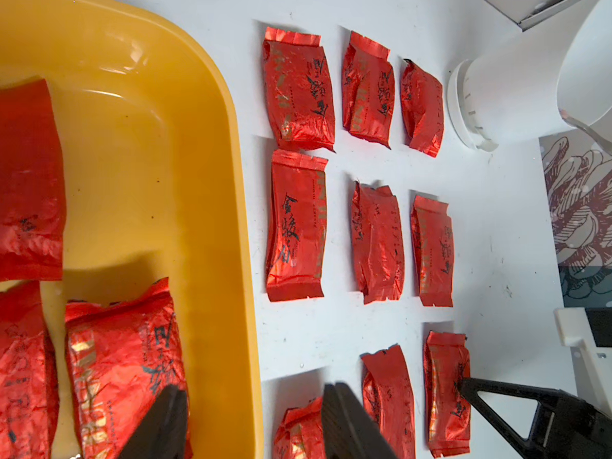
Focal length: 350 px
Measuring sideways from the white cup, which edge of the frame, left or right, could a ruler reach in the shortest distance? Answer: Right.
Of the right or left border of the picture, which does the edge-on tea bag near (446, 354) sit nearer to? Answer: Right.
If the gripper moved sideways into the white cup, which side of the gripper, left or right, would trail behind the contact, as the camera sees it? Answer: Left.
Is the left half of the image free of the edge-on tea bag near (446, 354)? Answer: Yes.
